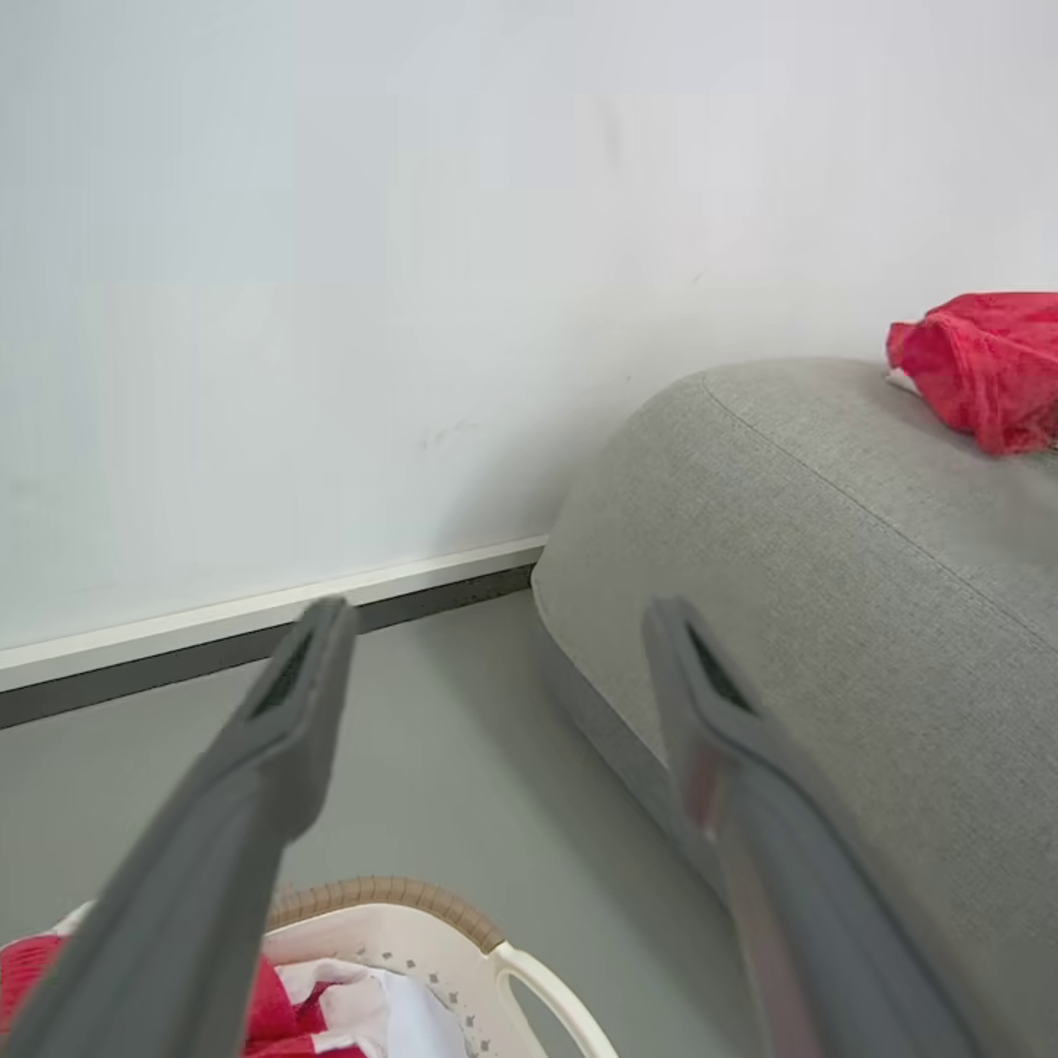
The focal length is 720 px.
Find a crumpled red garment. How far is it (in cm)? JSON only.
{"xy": [1008, 362], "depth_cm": 42.5}
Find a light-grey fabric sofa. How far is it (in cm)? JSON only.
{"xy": [936, 707], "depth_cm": 36.9}
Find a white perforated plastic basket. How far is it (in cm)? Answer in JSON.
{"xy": [459, 941], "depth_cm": 33.5}
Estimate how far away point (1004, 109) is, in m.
0.729
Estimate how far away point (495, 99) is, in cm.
40.8
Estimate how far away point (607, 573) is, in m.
0.520
